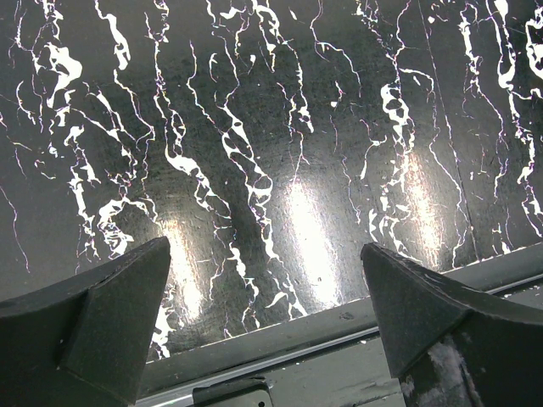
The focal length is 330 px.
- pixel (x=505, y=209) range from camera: 34.7 centimeters
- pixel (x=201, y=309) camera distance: 31.7 centimeters
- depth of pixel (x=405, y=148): 33.5 centimeters
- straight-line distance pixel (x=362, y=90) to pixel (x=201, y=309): 26.7 centimeters
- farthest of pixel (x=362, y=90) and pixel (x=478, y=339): Pixel (x=362, y=90)
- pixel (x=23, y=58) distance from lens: 29.8 centimeters
